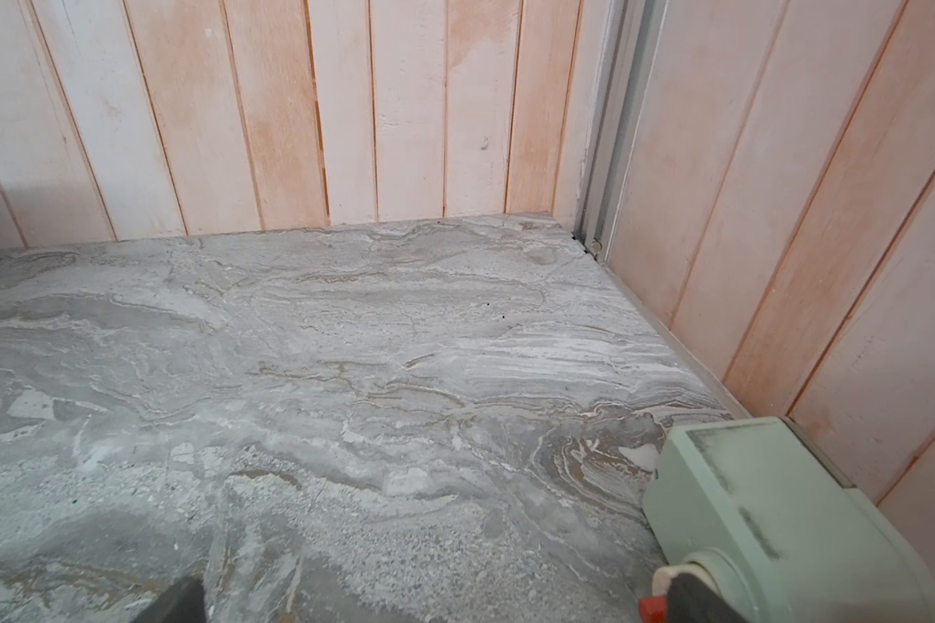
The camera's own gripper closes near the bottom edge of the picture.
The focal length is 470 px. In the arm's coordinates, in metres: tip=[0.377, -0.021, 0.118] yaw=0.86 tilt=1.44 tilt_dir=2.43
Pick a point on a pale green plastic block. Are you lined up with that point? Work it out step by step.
Pale green plastic block: at (779, 503)
Where the gripper would land, going straight down: below the image
Error right in the image ≈ 0.129 m
Error up in the image ≈ 0.060 m
Image right, in the arm's axes = (cos(yaw), sin(yaw)) = (cos(0.86), sin(0.86)) = (0.652, 0.758)
Image up, in the arm's axes = (-sin(yaw), cos(yaw)) = (-0.758, 0.652)
Move = error right × image right + error up × image up = 0.129 × (0.652, 0.758) + 0.060 × (-0.758, 0.652) = (0.039, 0.137) m
Goal = tip + move = (0.377, -0.021) + (0.039, 0.137) = (0.416, 0.116) m
Length of the move = √(0.039² + 0.137²) = 0.142 m
Lined up (within 0.02 m)? 0.142 ≥ 0.02, so no
